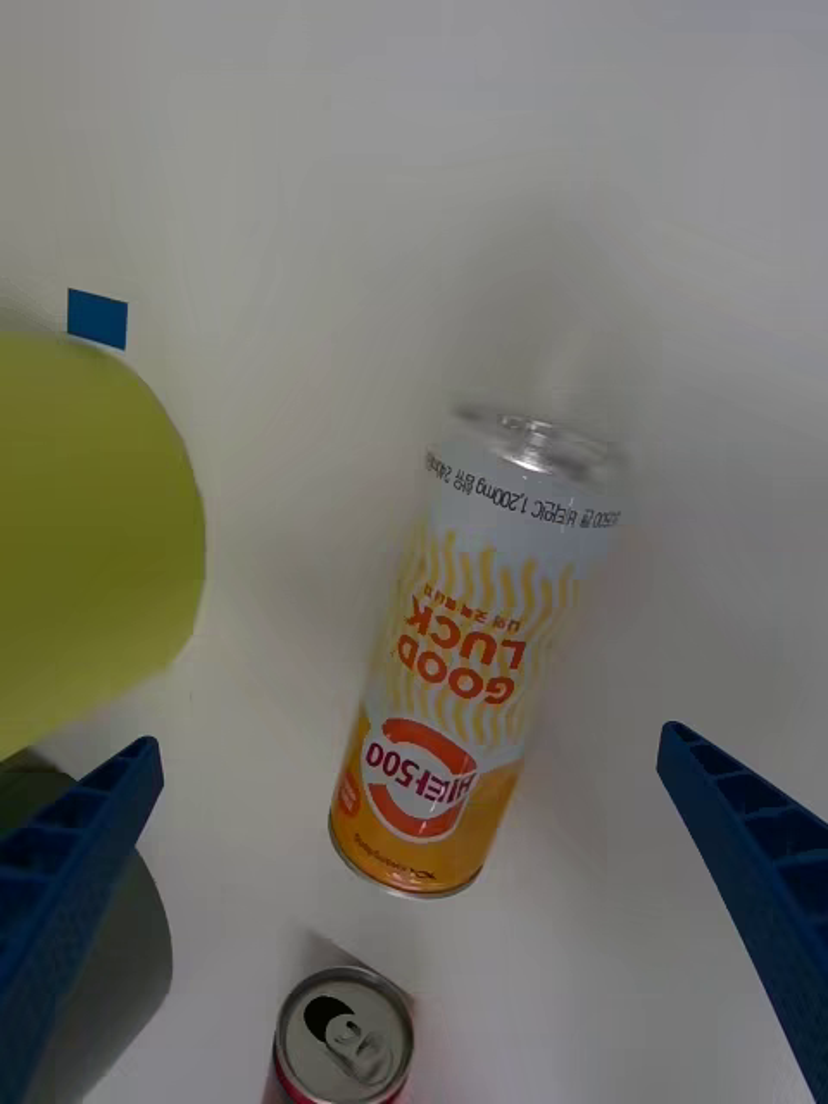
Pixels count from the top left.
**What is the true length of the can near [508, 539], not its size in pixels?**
0.139m.

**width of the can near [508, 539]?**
0.045m.

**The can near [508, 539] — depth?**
0.151m.

